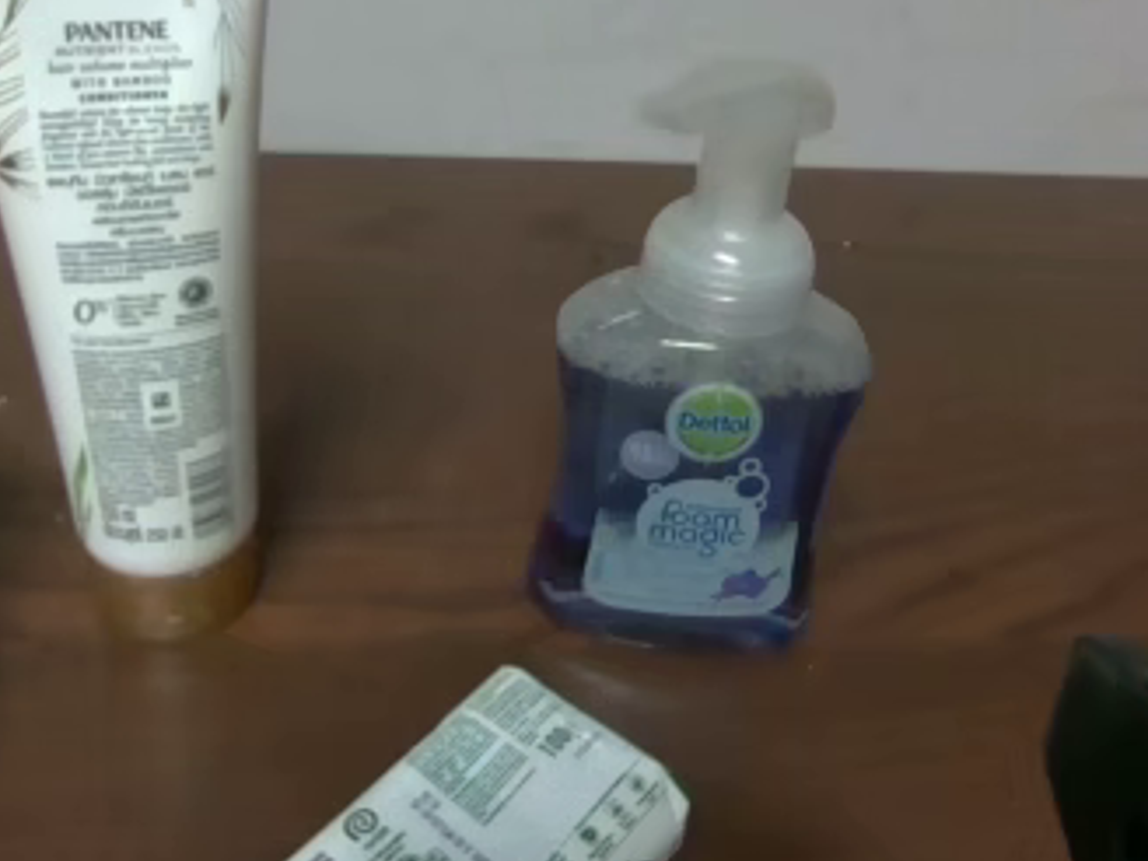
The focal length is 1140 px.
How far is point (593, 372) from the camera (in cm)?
28.4
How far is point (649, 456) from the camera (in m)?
0.288
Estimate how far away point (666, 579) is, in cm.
30.9
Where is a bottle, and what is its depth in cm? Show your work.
Position in the image: (715, 358)
Opposite edges: (559, 337), (869, 371)
Size in pixels = √((869 − 559)² + (371 − 337)²) = 312 px
True size ≈ 7.8 cm
Distance = focal length × true size / size in pixels = 1140 × 7.8 / 312 = 28.5 cm
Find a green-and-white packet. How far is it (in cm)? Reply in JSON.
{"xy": [505, 841], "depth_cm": 23.9}
